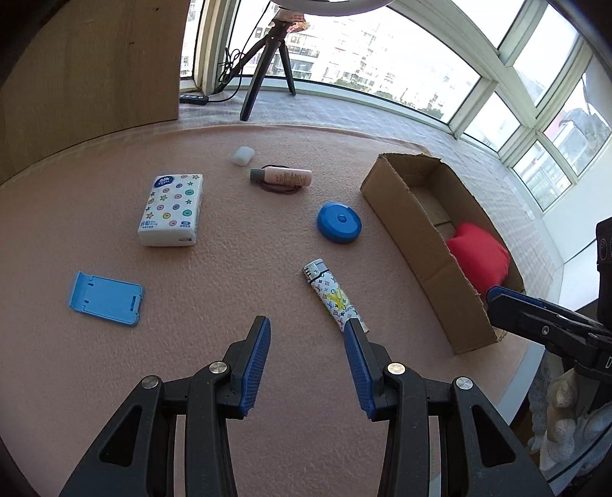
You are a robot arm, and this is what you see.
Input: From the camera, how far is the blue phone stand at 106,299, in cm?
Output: 14.6
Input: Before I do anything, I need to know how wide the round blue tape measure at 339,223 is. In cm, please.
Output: 4.9
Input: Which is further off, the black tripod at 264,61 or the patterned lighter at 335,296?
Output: black tripod
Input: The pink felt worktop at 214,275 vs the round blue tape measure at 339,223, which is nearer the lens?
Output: pink felt worktop
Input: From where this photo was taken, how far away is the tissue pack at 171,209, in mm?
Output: 180
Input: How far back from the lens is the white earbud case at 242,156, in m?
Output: 0.264
